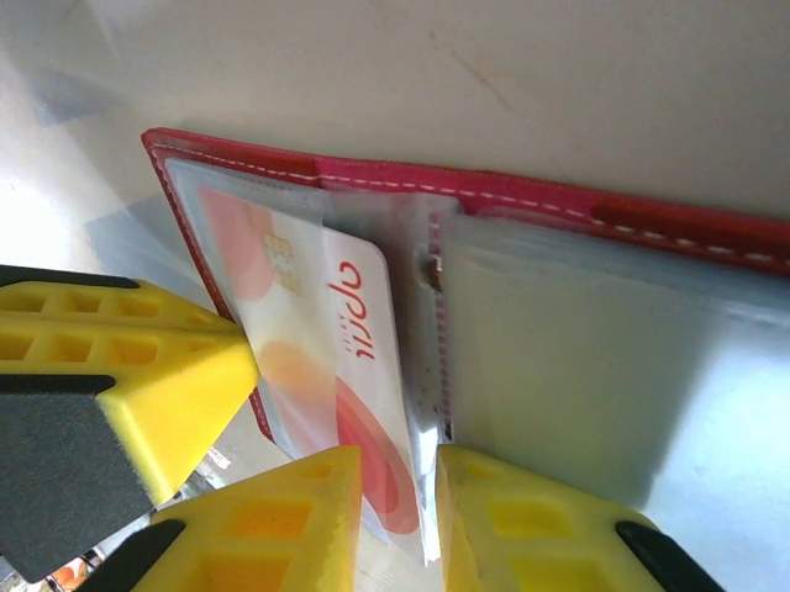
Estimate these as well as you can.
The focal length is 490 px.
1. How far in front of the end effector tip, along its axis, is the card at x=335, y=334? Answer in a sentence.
Along the tool axis, the card at x=335, y=334 sits beyond the tool tip by 1.0 centimeters.
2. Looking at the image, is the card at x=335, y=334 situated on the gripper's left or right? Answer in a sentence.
In this image, the card at x=335, y=334 sits on the gripper's left.
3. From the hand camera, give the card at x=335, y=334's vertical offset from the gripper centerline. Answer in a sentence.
In the wrist camera image, the vertical offset of the card at x=335, y=334 from the gripper's pointing line is 2.5 centimeters up.
